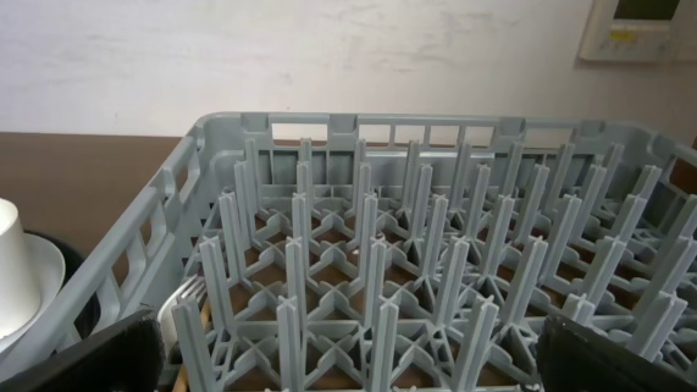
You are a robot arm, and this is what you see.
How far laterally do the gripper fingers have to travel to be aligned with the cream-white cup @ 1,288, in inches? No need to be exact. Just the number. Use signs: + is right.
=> -9
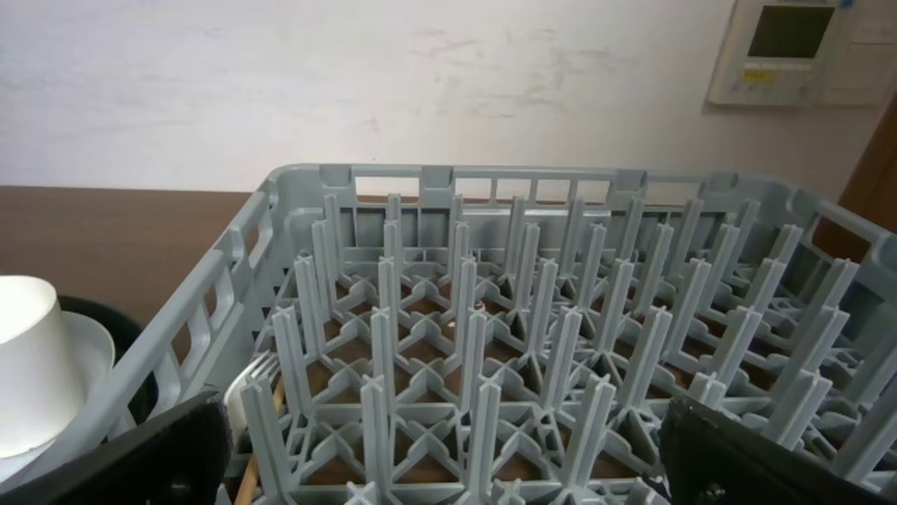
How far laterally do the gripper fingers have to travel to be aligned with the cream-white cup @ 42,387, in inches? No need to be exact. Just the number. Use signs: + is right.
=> -9
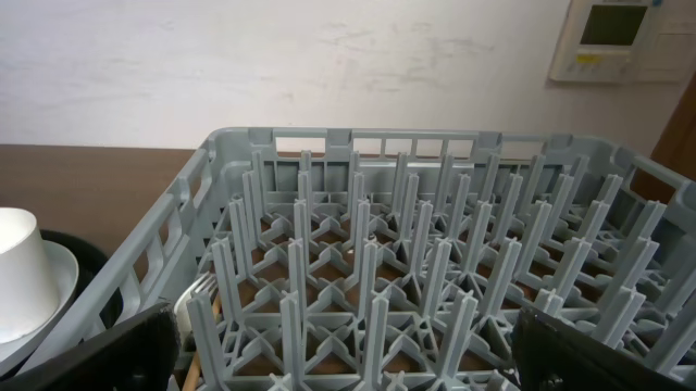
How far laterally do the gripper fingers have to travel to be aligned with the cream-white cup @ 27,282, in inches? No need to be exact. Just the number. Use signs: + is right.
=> -9
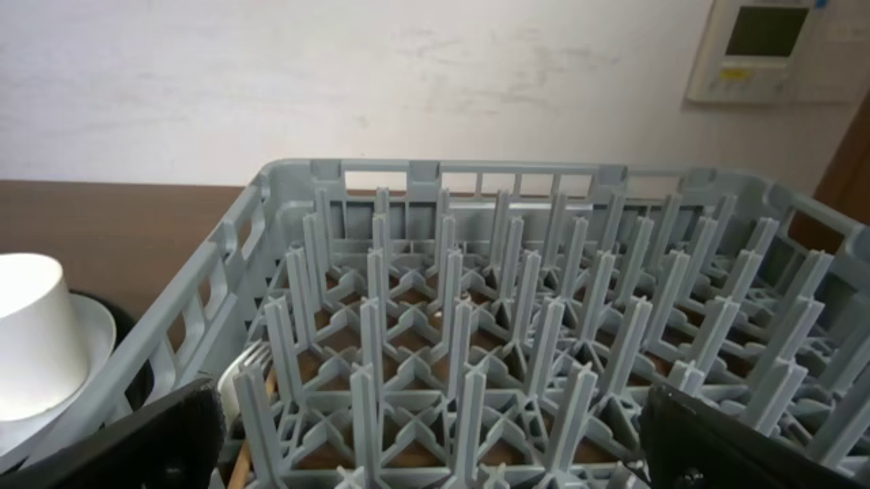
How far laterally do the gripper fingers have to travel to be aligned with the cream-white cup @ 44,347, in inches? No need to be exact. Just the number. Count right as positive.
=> -9
